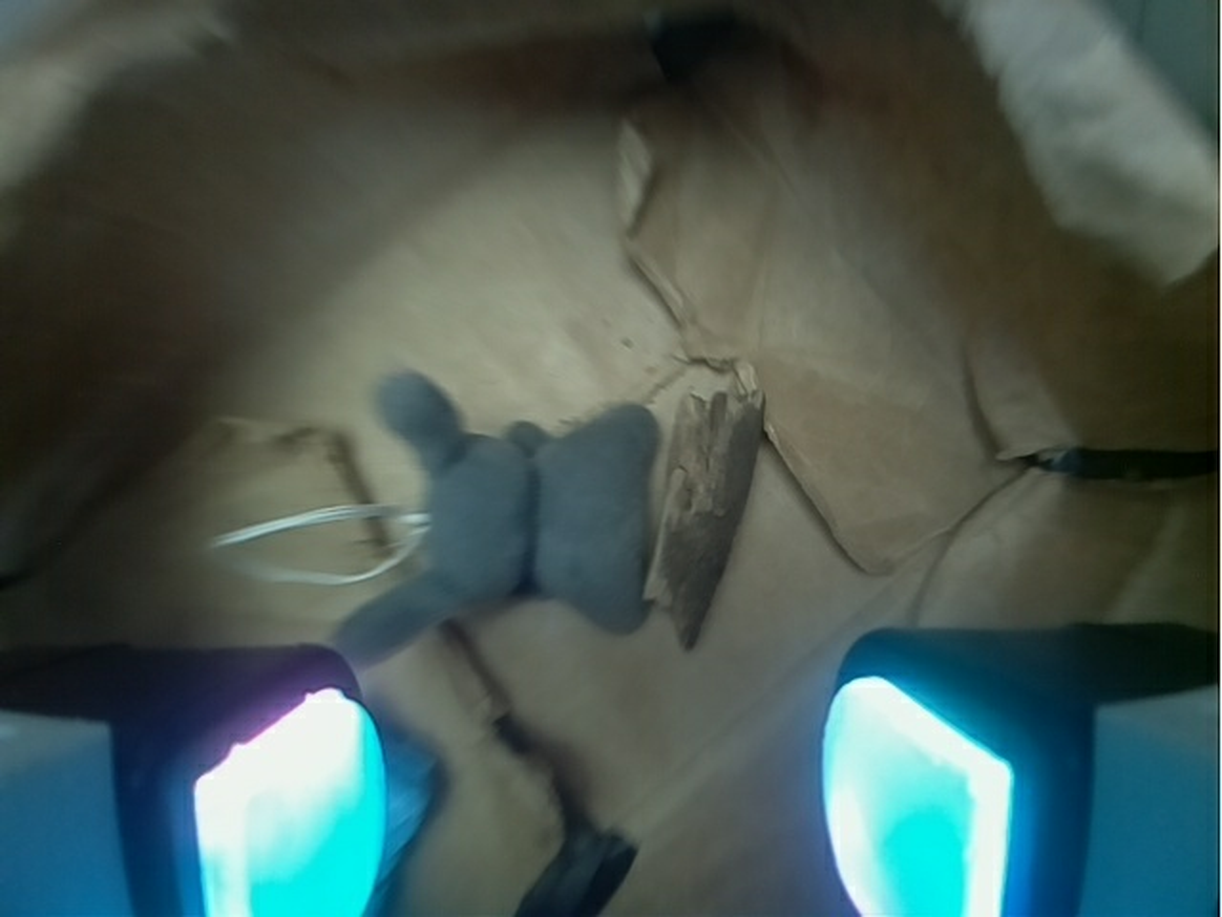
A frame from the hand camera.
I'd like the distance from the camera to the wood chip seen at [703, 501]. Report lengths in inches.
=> 6.5 inches.
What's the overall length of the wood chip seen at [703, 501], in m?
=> 0.076 metres.
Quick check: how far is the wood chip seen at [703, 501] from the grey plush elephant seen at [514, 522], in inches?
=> 2.0 inches.
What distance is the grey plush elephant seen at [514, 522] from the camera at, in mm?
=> 144 millimetres.
